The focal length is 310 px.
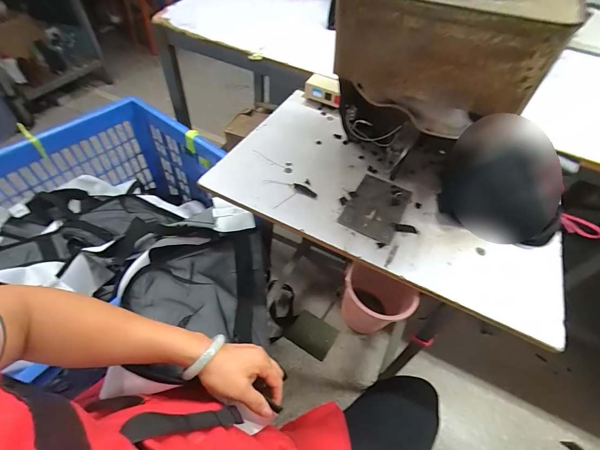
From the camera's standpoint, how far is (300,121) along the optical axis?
681 mm

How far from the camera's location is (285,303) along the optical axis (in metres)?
1.14

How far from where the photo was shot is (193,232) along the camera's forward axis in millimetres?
693

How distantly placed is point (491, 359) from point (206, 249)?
1090 mm

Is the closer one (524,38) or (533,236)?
(524,38)

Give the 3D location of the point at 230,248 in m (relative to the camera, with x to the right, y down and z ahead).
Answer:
(-0.152, 0.052, 0.687)

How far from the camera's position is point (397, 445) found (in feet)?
1.58

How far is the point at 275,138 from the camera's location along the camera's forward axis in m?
0.63

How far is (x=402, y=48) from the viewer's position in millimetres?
326

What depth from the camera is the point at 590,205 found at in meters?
1.35

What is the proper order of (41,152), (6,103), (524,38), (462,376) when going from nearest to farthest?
(524,38) → (41,152) → (462,376) → (6,103)

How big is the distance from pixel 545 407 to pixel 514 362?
6.10 inches

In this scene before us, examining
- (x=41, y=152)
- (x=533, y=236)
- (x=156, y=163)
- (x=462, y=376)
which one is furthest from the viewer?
(x=156, y=163)

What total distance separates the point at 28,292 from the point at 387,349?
956 millimetres

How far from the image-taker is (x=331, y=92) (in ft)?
2.27

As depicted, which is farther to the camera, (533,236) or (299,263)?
(299,263)

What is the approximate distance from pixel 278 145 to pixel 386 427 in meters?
0.53

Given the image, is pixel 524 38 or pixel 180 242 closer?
pixel 524 38

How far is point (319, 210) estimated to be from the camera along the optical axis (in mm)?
527

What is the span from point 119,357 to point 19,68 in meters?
1.84

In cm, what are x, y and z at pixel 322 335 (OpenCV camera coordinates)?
(6.3, 30.9, 87.5)

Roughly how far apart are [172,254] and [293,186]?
0.31 m

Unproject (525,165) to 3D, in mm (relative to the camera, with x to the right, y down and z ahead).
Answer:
(400, -105, 552)
